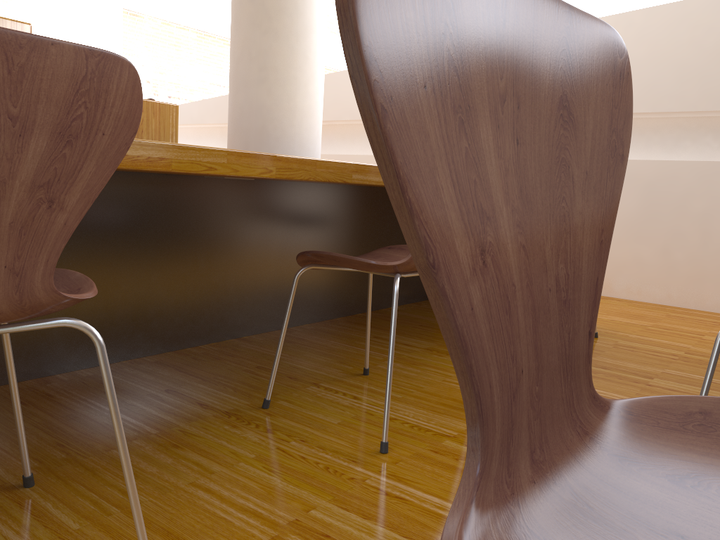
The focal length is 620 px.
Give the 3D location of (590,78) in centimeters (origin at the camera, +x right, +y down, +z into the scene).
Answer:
(18, -15, 47)

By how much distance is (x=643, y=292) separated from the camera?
11.6 feet

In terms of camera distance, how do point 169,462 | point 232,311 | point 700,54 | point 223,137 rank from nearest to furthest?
point 169,462 < point 232,311 < point 700,54 < point 223,137

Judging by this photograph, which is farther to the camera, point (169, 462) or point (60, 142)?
point (169, 462)

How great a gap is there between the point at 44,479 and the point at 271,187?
1324 millimetres

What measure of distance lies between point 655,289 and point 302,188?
2.22 metres

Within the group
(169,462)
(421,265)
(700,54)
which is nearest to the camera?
(421,265)

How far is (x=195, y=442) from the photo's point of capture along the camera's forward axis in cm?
131

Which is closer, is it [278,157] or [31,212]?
[31,212]

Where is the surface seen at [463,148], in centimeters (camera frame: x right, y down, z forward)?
(5, -6, 32)

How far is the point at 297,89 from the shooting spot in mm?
2671

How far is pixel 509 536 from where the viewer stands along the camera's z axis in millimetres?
310

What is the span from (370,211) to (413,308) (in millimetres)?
530

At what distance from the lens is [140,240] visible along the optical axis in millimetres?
1841

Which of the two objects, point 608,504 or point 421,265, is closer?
point 421,265

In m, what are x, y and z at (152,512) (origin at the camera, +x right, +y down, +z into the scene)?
(-0.34, 0.40, 1.03)

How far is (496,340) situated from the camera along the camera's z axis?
0.34 metres

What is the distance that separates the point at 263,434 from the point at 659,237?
2.85 meters

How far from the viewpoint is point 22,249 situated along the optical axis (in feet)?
2.33

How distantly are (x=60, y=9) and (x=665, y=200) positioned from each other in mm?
5822

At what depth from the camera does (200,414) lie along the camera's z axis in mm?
1467

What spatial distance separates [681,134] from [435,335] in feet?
7.13

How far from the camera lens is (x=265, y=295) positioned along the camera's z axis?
7.46ft
